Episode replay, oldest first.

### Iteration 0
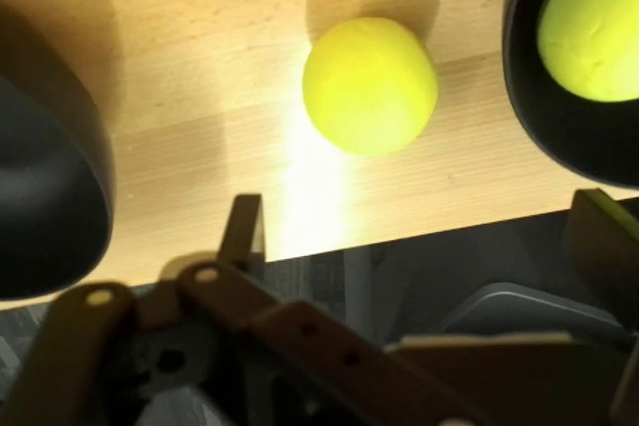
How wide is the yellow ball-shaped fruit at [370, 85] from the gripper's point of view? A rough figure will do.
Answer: 2 inches

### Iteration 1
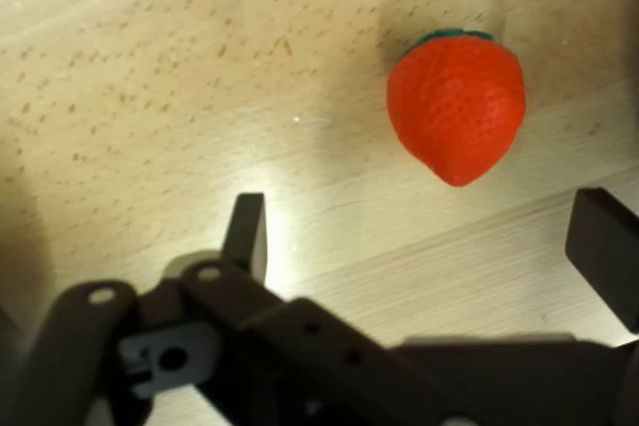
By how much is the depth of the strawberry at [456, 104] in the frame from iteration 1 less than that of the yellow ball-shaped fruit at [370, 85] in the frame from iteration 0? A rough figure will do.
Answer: 2 inches
